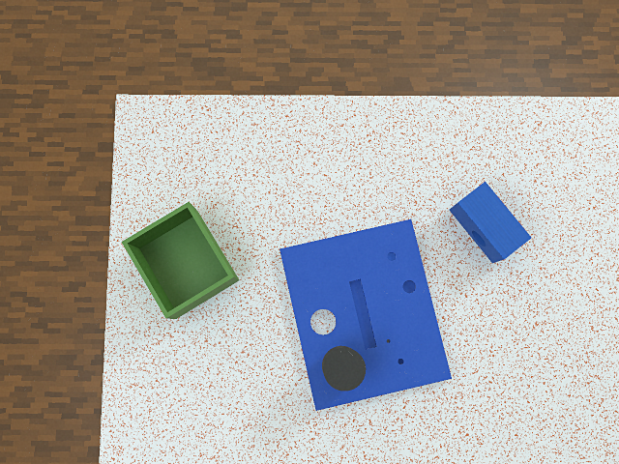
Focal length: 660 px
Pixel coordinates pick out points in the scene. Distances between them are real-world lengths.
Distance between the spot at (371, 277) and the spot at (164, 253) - 23.2 cm
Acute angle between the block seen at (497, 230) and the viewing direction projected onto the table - 39 degrees
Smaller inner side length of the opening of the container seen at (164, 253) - 7.2 cm
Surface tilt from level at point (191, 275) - 0 degrees
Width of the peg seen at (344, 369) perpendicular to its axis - 4.3 cm
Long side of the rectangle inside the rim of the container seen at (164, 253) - 8.4 cm
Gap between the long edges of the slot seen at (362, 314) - 1.3 cm
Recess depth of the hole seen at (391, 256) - 0.3 cm
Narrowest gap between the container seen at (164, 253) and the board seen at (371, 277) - 5.1 cm
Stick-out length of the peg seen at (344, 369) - 5.5 cm
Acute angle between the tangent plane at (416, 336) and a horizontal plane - 0 degrees
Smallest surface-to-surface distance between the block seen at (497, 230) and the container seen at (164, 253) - 24.9 cm
